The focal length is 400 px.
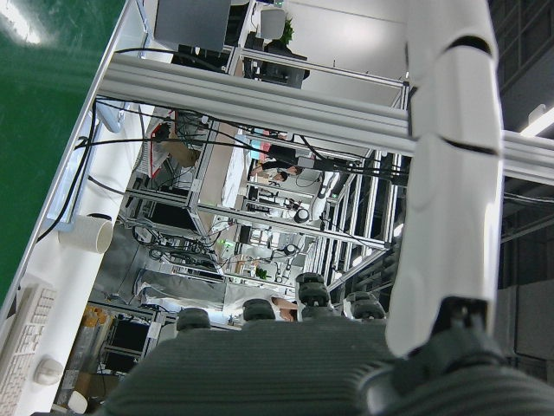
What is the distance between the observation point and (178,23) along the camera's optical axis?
1.23 meters

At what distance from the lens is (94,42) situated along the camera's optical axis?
1.356ft

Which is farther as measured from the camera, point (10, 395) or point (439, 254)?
point (10, 395)

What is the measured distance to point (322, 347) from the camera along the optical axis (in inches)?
3.78

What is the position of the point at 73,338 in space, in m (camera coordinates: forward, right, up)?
(1.125, -0.576, -0.358)

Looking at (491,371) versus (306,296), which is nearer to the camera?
(491,371)

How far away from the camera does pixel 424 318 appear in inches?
3.11

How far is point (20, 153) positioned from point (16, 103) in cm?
4.1

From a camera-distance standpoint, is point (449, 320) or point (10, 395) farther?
point (10, 395)

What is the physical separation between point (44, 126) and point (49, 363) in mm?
859

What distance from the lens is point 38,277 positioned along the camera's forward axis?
34.63 inches

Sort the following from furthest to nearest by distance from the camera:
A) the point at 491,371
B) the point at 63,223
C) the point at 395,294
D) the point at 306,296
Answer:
the point at 63,223 > the point at 306,296 > the point at 395,294 > the point at 491,371

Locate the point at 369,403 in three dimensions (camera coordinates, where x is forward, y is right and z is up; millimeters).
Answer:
(80, 18, -38)

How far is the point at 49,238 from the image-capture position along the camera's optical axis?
35.26 inches

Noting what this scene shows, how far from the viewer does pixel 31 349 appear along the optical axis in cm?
88.1

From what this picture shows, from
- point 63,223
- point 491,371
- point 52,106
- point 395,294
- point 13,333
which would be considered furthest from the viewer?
point 63,223

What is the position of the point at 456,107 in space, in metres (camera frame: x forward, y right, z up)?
(0.084, 0.038, 0.022)

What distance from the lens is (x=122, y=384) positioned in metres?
0.09

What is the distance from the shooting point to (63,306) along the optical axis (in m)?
1.03

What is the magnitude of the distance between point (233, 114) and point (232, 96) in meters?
0.03

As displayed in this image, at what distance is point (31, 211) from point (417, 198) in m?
0.37

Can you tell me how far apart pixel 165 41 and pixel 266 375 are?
1.34 metres

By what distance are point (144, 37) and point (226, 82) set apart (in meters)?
0.53
